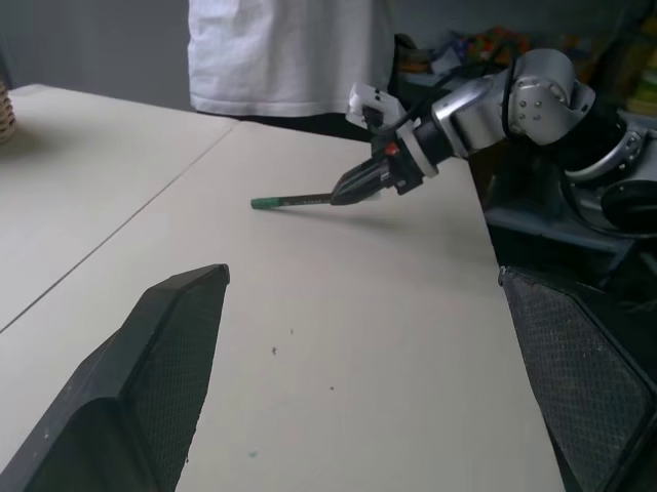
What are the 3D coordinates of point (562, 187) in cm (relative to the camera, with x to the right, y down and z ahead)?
(21.0, -5.4, 36.1)

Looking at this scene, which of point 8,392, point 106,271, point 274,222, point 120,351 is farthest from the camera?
point 274,222

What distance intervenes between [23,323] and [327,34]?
1.826 feet

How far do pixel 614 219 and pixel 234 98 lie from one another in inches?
21.99

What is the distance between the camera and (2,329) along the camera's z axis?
26.6 centimetres

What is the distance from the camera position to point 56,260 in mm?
324

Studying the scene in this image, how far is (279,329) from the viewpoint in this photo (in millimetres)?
295

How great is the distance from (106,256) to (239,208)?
0.441ft

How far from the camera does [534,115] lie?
0.32 meters

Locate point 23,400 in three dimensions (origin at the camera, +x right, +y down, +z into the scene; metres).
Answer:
(-0.176, 0.089, 0.230)

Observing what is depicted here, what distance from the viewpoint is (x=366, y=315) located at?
0.32m

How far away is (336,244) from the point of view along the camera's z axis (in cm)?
39.2

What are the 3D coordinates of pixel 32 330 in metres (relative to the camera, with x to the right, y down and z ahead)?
(-0.200, 0.057, 0.269)

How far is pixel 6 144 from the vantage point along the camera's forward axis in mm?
472

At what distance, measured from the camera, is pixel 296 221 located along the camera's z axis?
41.2cm

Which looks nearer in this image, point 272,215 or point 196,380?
point 196,380

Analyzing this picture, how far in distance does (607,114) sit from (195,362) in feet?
1.21

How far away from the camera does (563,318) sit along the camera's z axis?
7.7 centimetres

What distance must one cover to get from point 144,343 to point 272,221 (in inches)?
13.63

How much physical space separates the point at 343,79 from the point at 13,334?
0.56 metres

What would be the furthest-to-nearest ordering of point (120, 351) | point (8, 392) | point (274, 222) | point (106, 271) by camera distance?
point (274, 222) → point (106, 271) → point (8, 392) → point (120, 351)

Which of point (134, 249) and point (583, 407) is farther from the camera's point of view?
point (134, 249)

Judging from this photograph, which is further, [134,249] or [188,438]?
[134,249]
